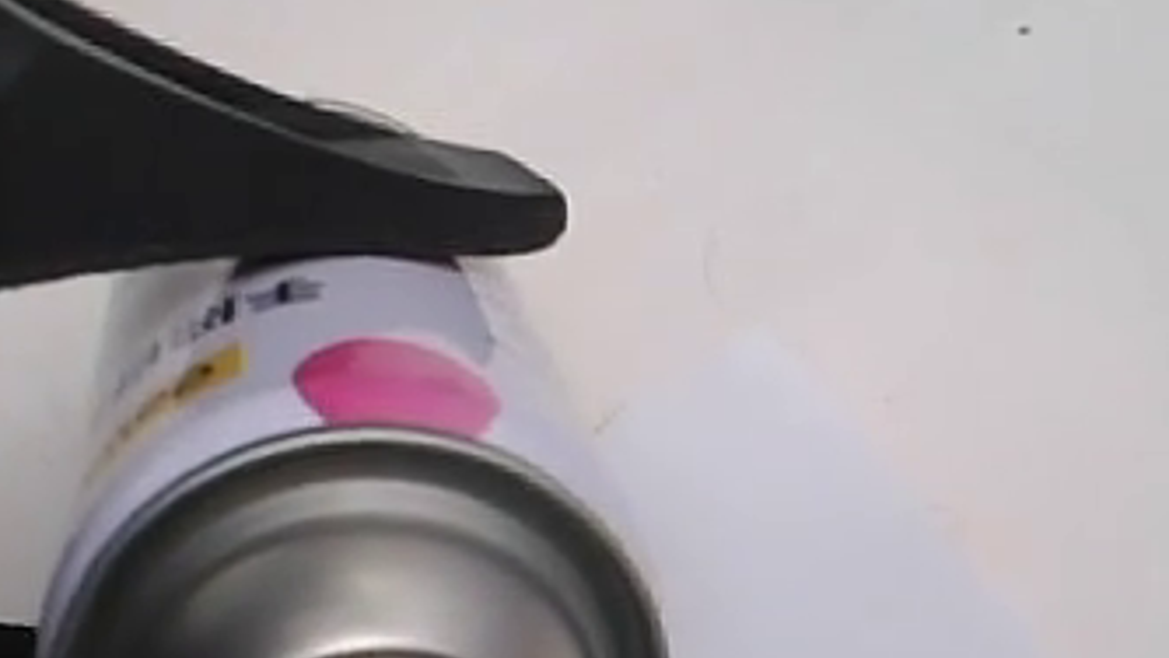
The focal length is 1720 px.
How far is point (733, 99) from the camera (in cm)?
32.4
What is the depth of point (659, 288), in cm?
30.7
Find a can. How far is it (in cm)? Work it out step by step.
Position in the image: (351, 614)
Edges: (43, 610), (656, 610)
Apparent span = 656 − 43 = 613 px
True span ≈ 5.5 cm
Distance from the camera = focal length × true span ÷ apparent span = 1720 × 5.5 ÷ 613 = 15.4 cm
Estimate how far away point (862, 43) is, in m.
0.319
